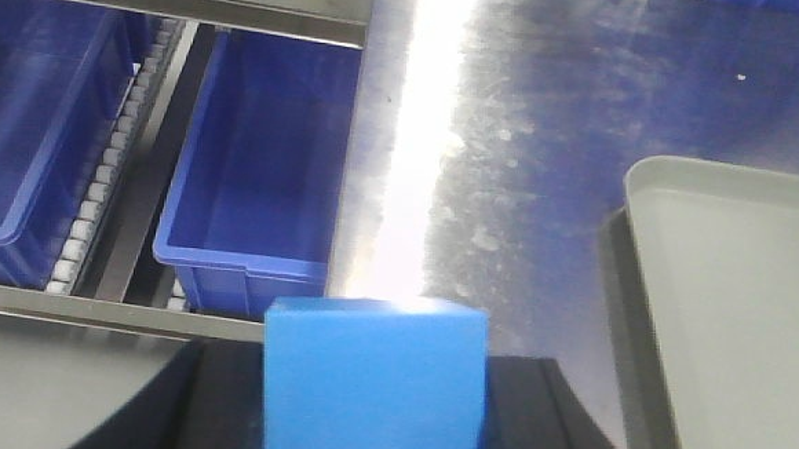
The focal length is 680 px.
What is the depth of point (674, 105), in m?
0.44
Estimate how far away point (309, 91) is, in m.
1.26
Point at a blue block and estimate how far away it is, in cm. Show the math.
Location: (376, 383)
Opposite edges: (265, 416), (482, 416)
Apparent size = 482 − 265 = 217 px
Real size ≈ 3.3 cm
Distance = focal length × real size / apparent size = 680 × 3.3 / 217 = 10.3 cm
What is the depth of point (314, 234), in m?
1.06
